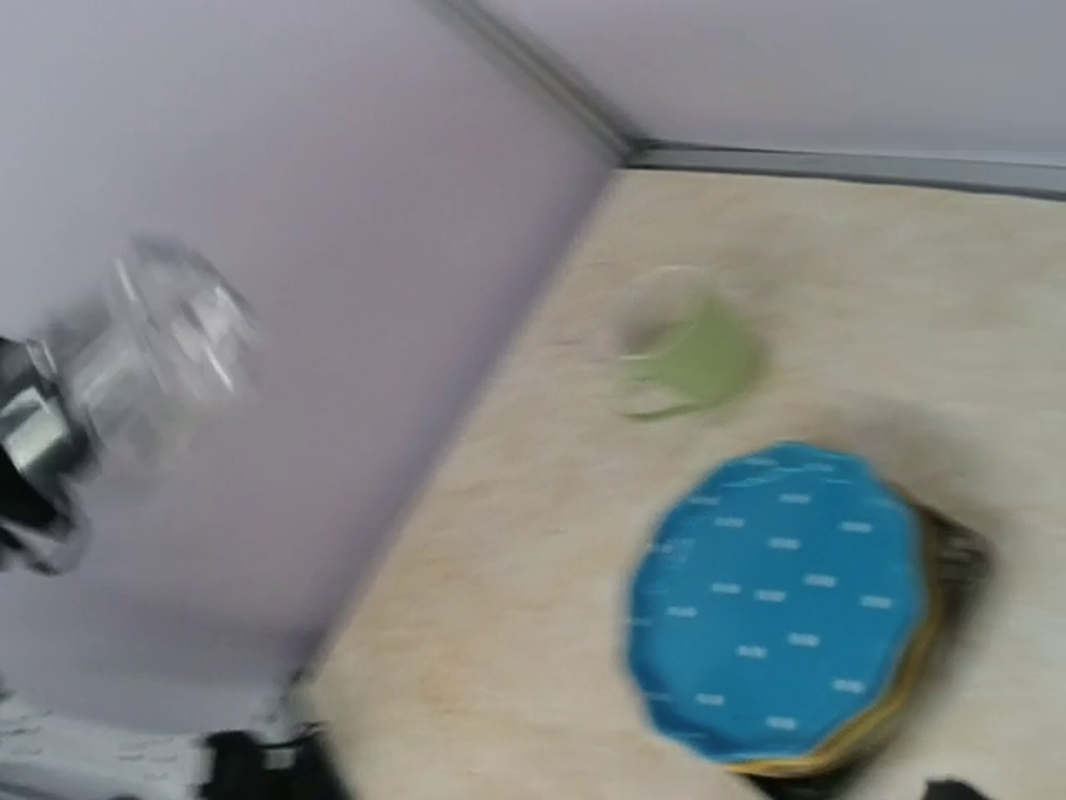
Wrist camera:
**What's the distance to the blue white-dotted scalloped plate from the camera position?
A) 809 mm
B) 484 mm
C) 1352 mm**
B) 484 mm

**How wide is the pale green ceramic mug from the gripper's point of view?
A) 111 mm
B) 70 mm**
A) 111 mm

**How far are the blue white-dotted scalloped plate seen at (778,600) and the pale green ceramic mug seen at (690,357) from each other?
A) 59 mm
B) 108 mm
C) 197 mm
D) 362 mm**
C) 197 mm

